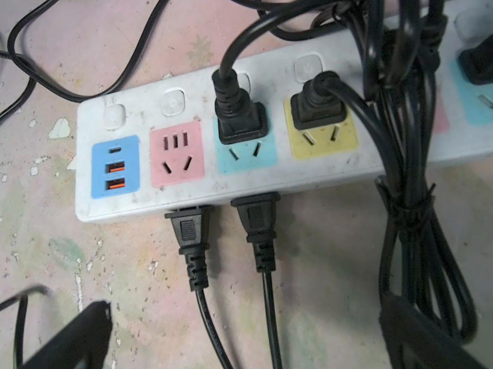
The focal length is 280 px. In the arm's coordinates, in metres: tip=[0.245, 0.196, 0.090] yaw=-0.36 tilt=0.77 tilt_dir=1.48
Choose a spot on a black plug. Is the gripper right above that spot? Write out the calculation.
Black plug: at (241, 115)
Going straight down, the gripper lands at: (268, 280)
Offset right in the image ≈ -0.005 m
Offset up in the image ≈ 0.075 m
Image right, in the arm's axes = (cos(yaw), sin(yaw)) = (cos(-0.36), sin(-0.36)) = (0.936, -0.352)
Image up, in the arm's axes = (-sin(yaw), cos(yaw)) = (0.352, 0.936)
Move = offset right * image right + offset up * image up = -0.005 * (0.936, -0.352) + 0.075 * (0.352, 0.936) = (0.022, 0.072) m
New position = tip + move = (0.245, 0.196) + (0.022, 0.072) = (0.267, 0.268) m
Length of the move = sqrt(0.022^2 + 0.072^2) = 0.075 m
Lined up (within 0.02 m)? 0.075 >= 0.02, so no
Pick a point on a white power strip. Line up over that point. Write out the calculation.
White power strip: at (155, 163)
Going straight down, the gripper lands at: (268, 280)
Offset right in the image ≈ -0.064 m
Offset up in the image ≈ 0.061 m
Image right, in the arm's axes = (cos(yaw), sin(yaw)) = (cos(-0.36), sin(-0.36)) = (0.936, -0.352)
Image up, in the arm's axes = (-sin(yaw), cos(yaw)) = (0.352, 0.936)
Move = offset right * image right + offset up * image up = -0.064 * (0.936, -0.352) + 0.061 * (0.352, 0.936) = (-0.038, 0.080) m
New position = tip + move = (0.245, 0.196) + (-0.038, 0.080) = (0.207, 0.276) m
Length of the move = sqrt((-0.038)^2 + 0.080^2) = 0.089 m
Lined up before moving (within 0.02 m)? 0.089 >= 0.02, so no
